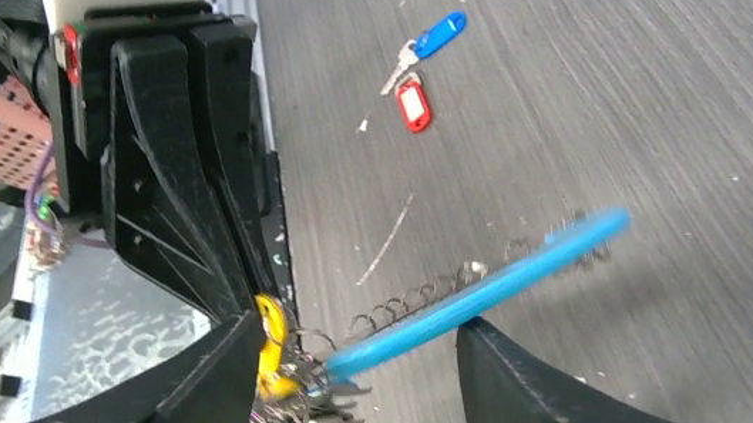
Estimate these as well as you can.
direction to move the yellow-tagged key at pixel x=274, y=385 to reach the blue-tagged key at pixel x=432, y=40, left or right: right
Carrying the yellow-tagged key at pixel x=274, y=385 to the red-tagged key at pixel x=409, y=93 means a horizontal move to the right in the frame.
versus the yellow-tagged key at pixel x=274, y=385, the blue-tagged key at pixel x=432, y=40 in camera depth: farther
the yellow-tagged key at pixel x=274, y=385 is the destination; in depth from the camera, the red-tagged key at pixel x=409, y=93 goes closer
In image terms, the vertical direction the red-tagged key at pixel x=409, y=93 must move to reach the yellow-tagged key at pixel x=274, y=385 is down.
